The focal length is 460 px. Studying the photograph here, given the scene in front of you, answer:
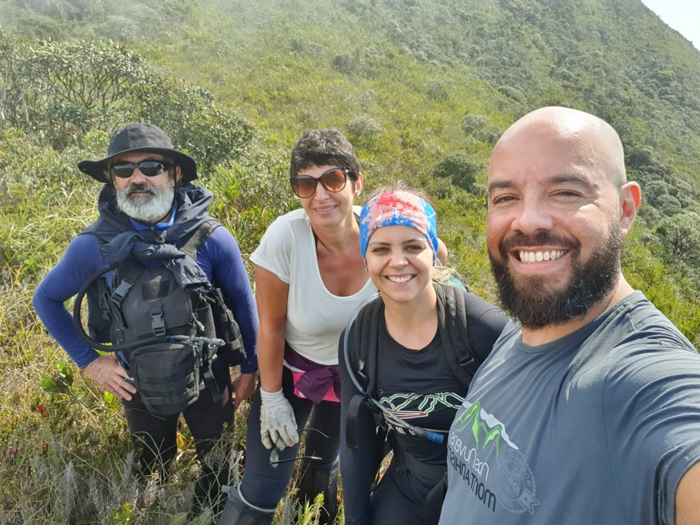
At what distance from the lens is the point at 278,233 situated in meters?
2.00

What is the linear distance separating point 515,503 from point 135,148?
205 cm

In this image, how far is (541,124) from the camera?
108 cm

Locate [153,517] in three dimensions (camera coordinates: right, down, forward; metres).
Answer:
(-0.88, 1.14, 2.08)

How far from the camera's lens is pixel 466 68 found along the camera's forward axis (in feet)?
111

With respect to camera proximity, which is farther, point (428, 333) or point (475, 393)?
point (428, 333)

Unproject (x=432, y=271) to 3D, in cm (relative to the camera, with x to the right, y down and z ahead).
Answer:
(32, 3, 180)

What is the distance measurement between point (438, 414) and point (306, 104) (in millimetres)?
19480

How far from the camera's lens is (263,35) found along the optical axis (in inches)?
1069

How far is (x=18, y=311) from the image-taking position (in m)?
3.54

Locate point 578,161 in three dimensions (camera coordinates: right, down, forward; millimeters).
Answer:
(503, -222, 1021)

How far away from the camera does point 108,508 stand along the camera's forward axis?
78.7 inches

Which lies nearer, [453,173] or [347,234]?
[347,234]

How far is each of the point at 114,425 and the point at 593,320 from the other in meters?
2.57

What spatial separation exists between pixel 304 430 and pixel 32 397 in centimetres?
168

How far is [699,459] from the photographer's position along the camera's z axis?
0.66 m

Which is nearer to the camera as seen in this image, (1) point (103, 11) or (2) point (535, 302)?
(2) point (535, 302)

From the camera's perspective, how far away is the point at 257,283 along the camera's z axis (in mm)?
2045

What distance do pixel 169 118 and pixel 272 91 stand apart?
13.2 metres

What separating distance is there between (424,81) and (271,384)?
1110 inches

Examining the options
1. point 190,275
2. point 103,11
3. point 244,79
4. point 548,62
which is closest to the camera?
point 190,275

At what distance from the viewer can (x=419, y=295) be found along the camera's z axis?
1704 mm

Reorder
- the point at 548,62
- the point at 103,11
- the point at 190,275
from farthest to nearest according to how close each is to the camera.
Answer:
1. the point at 548,62
2. the point at 103,11
3. the point at 190,275
